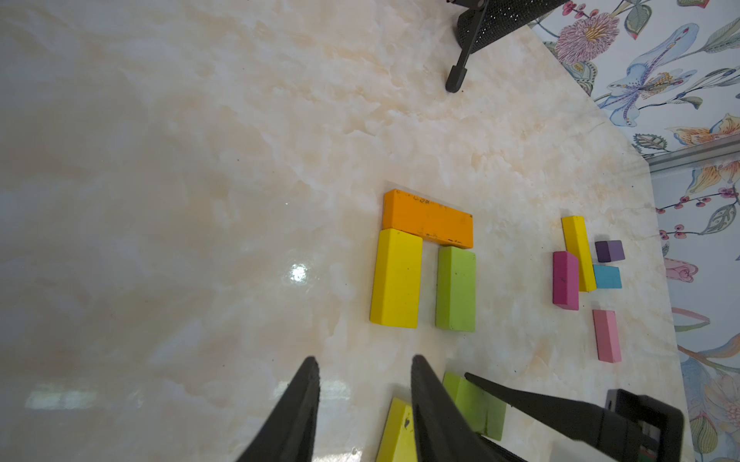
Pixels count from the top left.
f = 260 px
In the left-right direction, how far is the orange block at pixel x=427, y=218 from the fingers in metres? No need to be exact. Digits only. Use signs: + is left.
-0.05
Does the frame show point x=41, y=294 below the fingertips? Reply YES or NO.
NO.
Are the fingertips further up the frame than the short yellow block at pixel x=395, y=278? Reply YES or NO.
NO.
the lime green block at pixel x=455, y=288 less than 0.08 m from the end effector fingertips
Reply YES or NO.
NO.
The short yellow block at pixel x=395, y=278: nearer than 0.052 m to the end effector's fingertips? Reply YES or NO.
NO.
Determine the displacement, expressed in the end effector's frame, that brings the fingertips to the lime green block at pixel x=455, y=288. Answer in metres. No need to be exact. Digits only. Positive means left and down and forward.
-0.07, 0.04, 0.10
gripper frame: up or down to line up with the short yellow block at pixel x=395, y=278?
down
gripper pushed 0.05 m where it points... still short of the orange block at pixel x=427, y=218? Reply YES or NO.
YES.
